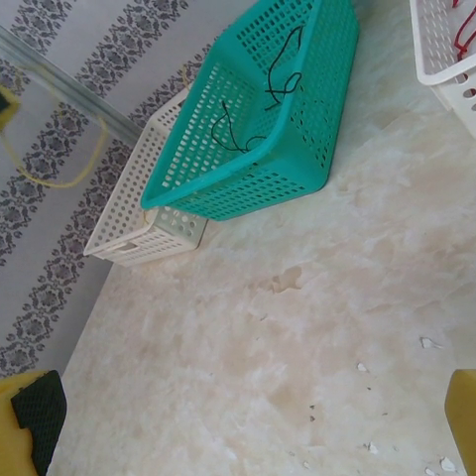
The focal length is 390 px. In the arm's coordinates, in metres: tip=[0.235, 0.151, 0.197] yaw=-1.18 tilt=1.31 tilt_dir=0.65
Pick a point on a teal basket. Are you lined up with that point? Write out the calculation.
Teal basket: pixel (207, 178)
Spot straight below the gripper: right of the picture
Gap right in the picture ≈ -0.136 m
Gap up in the picture ≈ 0.274 m
Picture right, in the arm's axes = (cos(yaw), sin(yaw)) = (cos(-1.18), sin(-1.18)) = (0.381, -0.925)
Picture up, in the arm's axes = (-sin(yaw), cos(yaw)) = (0.925, 0.381)
Move = gap right × picture right + gap up × picture up = -0.136 × (0.381, -0.925) + 0.274 × (0.925, 0.381) = (0.202, 0.230) m
New position = tip + move = (0.235, 0.151) + (0.202, 0.230) = (0.437, 0.381) m
Distance to move = √(0.202² + 0.230²) = 0.306 m
Lined up (within 0.02 m)? 0.306 ≥ 0.02, so no
